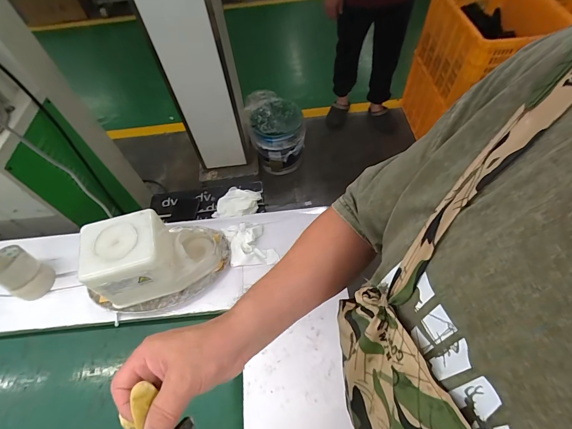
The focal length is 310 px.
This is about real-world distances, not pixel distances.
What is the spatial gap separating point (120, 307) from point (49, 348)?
0.23m

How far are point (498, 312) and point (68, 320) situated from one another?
0.84m

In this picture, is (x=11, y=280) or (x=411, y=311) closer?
(x=411, y=311)

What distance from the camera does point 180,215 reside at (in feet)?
3.22

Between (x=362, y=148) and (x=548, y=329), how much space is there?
1.98m

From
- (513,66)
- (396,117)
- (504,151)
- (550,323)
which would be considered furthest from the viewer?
(396,117)

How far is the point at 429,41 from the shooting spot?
1.59 m

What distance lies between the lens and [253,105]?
1.52m

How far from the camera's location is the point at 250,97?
161.3 cm

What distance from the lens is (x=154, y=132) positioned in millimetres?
1982

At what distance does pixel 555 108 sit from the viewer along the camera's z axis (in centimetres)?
19.5

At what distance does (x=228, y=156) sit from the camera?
5.578ft

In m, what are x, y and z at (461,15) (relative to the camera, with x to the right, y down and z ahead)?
(0.778, -0.884, 1.368)

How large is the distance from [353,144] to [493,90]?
1835 mm

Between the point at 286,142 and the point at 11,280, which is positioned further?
the point at 286,142

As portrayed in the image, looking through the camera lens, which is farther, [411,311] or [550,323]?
[411,311]

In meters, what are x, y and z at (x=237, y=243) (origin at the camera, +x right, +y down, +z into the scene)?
(-0.120, 0.072, 0.761)

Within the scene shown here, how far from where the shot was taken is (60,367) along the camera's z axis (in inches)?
27.97

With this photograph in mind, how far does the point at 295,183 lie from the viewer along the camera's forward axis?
67.76 inches

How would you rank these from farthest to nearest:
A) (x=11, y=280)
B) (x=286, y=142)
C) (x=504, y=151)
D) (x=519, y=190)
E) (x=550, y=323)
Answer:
(x=286, y=142) → (x=11, y=280) → (x=504, y=151) → (x=519, y=190) → (x=550, y=323)

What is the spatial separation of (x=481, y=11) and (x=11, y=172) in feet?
6.91

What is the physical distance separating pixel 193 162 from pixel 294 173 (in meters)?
0.59

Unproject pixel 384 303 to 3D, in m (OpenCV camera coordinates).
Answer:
(0.089, 0.081, 0.279)
